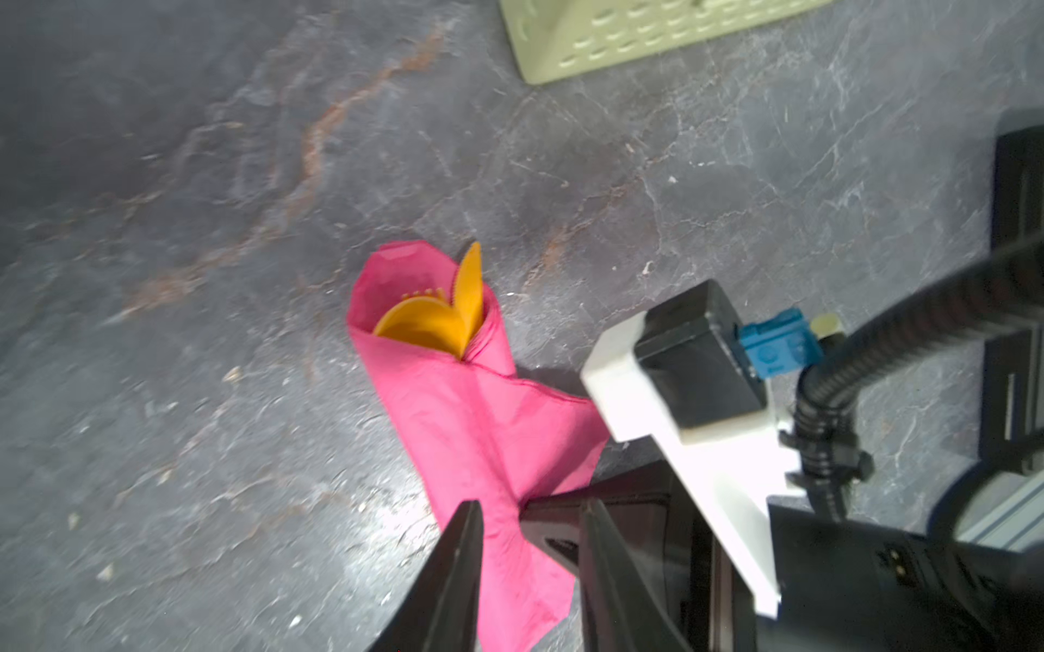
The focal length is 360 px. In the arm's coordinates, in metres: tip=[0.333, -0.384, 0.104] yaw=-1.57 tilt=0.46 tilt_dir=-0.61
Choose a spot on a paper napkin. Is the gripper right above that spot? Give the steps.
Paper napkin: at (469, 430)
Where the gripper would land: (479, 418)
Error right in the picture ≈ -0.005 m
Error up in the picture ≈ -0.004 m
Picture right, in the arm's axes = (cos(yaw), sin(yaw)) = (cos(-1.57), sin(-1.57)) = (0.001, -1.000)
Picture up, in the arm's axes = (-sin(yaw), cos(yaw)) = (1.000, 0.001)
Move = error right * picture right + error up * picture up = -0.005 * (0.001, -1.000) + (-0.004) * (1.000, 0.001) = (-0.004, 0.005) m
New position = tip + move = (0.333, -0.384) + (-0.004, 0.005) = (0.329, -0.379) m
Length of the move = sqrt((-0.004)^2 + 0.005^2) = 0.006 m
Lined up (within 0.02 m)? 0.006 < 0.02, so yes
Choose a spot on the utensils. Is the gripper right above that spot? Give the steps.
Utensils: at (435, 327)
Where the gripper would land: (479, 418)
Error right in the picture ≈ -0.018 m
Error up in the picture ≈ 0.039 m
Picture right, in the arm's axes = (cos(yaw), sin(yaw)) = (cos(-1.57), sin(-1.57)) = (0.001, -1.000)
Picture up, in the arm's axes = (-sin(yaw), cos(yaw)) = (1.000, 0.001)
Move = error right * picture right + error up * picture up = -0.018 * (0.001, -1.000) + 0.039 * (1.000, 0.001) = (0.039, 0.018) m
New position = tip + move = (0.333, -0.384) + (0.039, 0.018) = (0.372, -0.366) m
Length of the move = sqrt(0.039^2 + 0.018^2) = 0.043 m
Lined up (within 0.02 m)? 0.043 >= 0.02, so no
